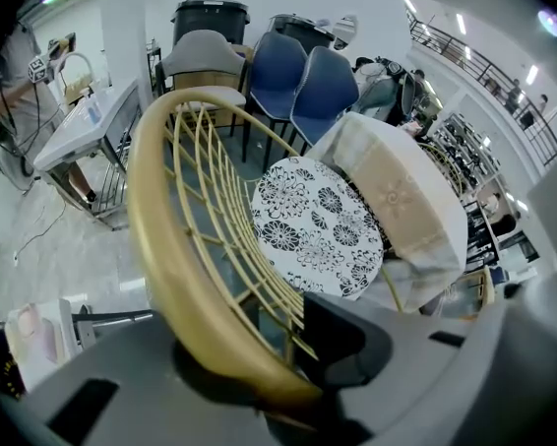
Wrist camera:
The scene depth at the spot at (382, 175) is 372 mm.
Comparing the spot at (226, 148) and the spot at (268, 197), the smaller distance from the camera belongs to the spot at (268, 197).
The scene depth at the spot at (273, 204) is 331 mm.
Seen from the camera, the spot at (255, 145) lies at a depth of 1219 mm.
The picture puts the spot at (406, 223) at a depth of 347 mm.
